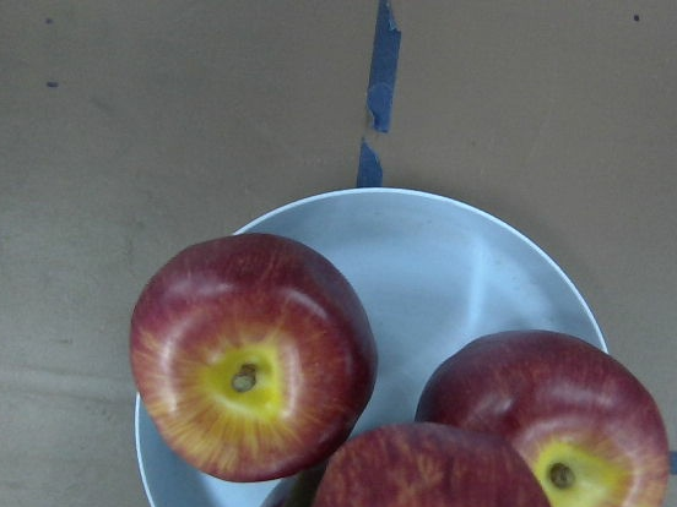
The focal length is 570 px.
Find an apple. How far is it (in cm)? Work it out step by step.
Pixel: (253, 354)
Edge pixels: (141, 396), (366, 314)
Apparent span = sqrt((366 - 141)^2 + (396 - 314)^2) = 239 px
True span: about 7.0 cm
Distance from the camera = focal length * true span / apparent span = 570 * 7.0 / 239 = 16.7 cm
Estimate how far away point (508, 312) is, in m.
0.225
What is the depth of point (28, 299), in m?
0.230
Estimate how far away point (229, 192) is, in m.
0.225
